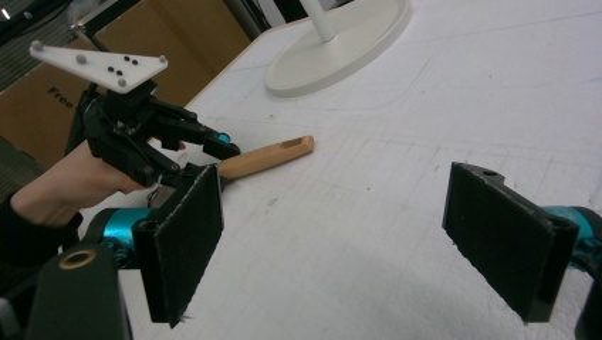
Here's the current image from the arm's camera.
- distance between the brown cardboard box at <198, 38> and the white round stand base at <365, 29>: 183.2 cm.
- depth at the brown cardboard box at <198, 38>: 191.9 cm.
